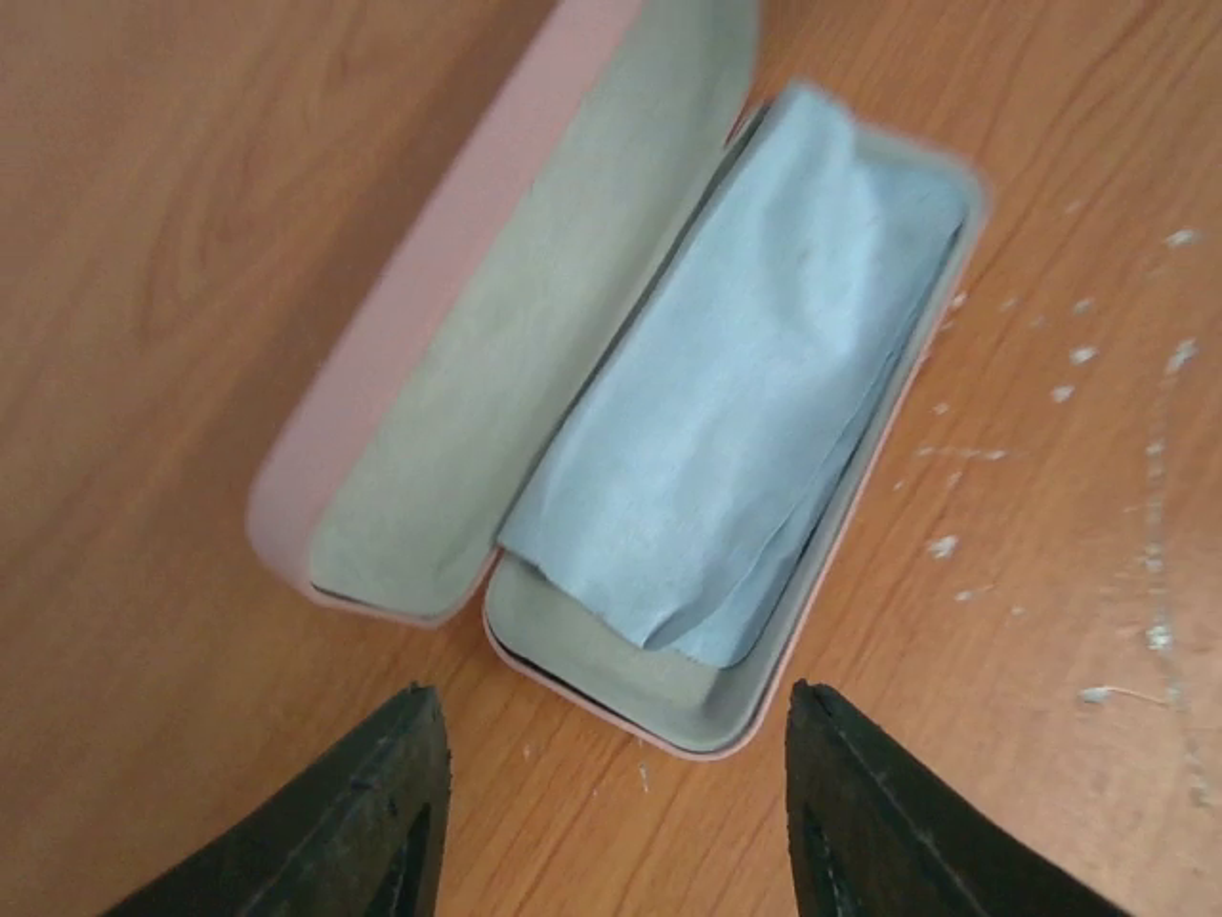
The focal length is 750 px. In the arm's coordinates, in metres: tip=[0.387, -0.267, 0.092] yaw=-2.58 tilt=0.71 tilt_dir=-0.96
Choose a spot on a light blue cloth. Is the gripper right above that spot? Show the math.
Light blue cloth: pixel (745, 402)
Spot straight below the gripper: (631, 707)
Gap right in the picture ≈ 0.029 m
Gap up in the picture ≈ 0.073 m
Picture right, in the arm's axes = (cos(yaw), sin(yaw)) = (cos(-2.58), sin(-2.58)) = (-0.846, -0.533)
Picture up, in the arm's axes = (-sin(yaw), cos(yaw)) = (0.533, -0.846)
Move = gap right × picture right + gap up × picture up = 0.029 × (-0.846, -0.533) + 0.073 × (0.533, -0.846) = (0.014, -0.077) m
New position = tip + move = (0.387, -0.267) + (0.014, -0.077) = (0.401, -0.344) m
Length of the move = √(0.014² + (-0.077)²) = 0.078 m
Lined up (within 0.02 m)? 0.078 ≥ 0.02, so no
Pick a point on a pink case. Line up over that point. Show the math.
Pink case: pixel (512, 344)
Spot straight below the gripper: (631, 707)
Gap right in the picture ≈ -0.020 m
Gap up in the picture ≈ 0.067 m
Picture right, in the arm's axes = (cos(yaw), sin(yaw)) = (cos(-2.58), sin(-2.58)) = (-0.846, -0.533)
Picture up, in the arm's axes = (-sin(yaw), cos(yaw)) = (0.533, -0.846)
Move = gap right × picture right + gap up × picture up = -0.020 × (-0.846, -0.533) + 0.067 × (0.533, -0.846) = (0.053, -0.046) m
New position = tip + move = (0.387, -0.267) + (0.053, -0.046) = (0.440, -0.313) m
Length of the move = √(0.053² + (-0.046)²) = 0.070 m
Lined up before the move (within 0.02 m)? 0.070 ≥ 0.02, so no
